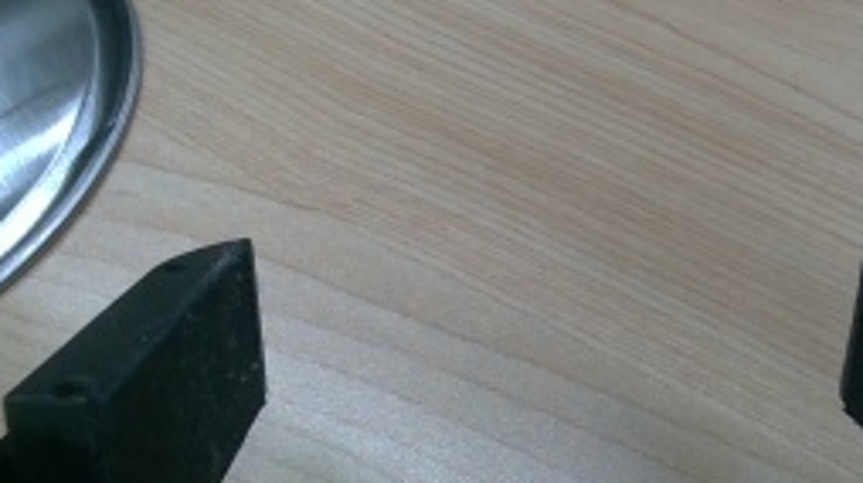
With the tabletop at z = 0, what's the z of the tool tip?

3.2cm

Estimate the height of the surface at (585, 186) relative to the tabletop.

0.0cm

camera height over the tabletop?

13.3cm

